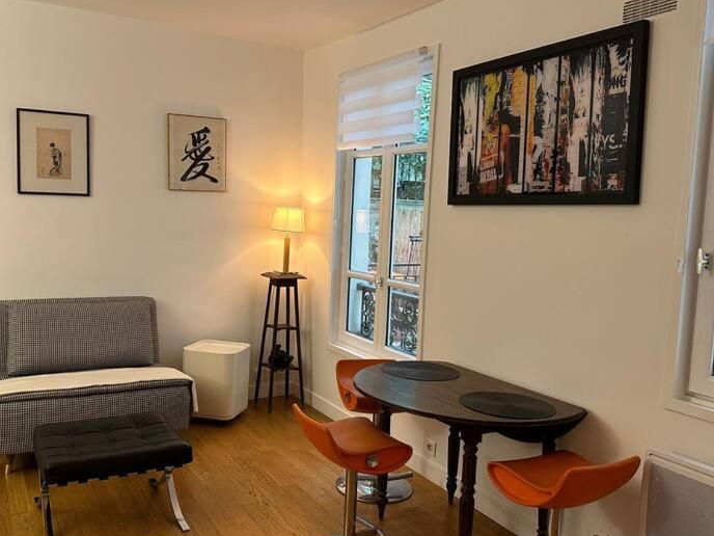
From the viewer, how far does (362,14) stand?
3.96 meters

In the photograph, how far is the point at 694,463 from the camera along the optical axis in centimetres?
234

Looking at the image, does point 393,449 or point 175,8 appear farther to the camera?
point 175,8

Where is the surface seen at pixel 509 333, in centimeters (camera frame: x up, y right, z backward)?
(-32, 73, -316)

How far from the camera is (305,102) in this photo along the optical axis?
5.01m

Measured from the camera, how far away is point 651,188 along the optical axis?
8.29ft

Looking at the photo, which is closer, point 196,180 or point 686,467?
point 686,467

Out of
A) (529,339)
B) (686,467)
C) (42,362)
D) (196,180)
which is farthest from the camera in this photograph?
(196,180)

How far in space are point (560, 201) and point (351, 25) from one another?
2.08 m

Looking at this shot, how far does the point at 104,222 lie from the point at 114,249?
194mm

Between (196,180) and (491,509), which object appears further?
(196,180)

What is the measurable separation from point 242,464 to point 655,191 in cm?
259

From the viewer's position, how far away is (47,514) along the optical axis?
2.68 m

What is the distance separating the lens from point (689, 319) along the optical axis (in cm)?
243

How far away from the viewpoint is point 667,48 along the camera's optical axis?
2.47m

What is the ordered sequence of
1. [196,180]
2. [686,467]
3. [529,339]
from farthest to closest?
[196,180] > [529,339] > [686,467]

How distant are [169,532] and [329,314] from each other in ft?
6.80

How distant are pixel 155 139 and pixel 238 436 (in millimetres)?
2093

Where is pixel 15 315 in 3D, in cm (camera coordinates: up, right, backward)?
(-29, -208, -384)

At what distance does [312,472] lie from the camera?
3690 millimetres

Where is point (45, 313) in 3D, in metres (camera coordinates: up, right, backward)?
(-0.28, -1.93, -3.92)

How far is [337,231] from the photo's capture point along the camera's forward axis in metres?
4.64

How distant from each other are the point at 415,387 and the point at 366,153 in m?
2.00
